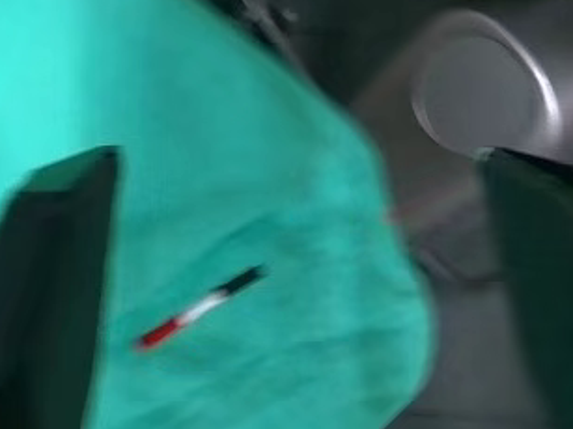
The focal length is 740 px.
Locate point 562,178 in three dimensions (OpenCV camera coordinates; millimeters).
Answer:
(34, -5, 92)

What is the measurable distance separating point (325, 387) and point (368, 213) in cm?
4.9

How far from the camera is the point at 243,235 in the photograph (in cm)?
19.3

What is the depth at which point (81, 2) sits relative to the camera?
190 mm

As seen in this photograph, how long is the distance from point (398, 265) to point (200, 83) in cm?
7.5

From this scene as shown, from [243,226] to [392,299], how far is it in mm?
47

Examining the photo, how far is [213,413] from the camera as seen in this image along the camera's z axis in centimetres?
18.5

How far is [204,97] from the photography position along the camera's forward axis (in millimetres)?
193

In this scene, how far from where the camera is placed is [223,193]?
0.191 m

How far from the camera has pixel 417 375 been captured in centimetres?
20.4

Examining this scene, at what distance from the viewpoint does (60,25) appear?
0.617 feet

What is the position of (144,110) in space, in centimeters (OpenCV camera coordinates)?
(-3.8, -2.7, 18.8)

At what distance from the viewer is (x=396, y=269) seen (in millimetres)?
209

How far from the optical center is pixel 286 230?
7.76 inches

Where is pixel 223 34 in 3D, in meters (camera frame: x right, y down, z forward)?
(-0.018, -0.051, 0.200)
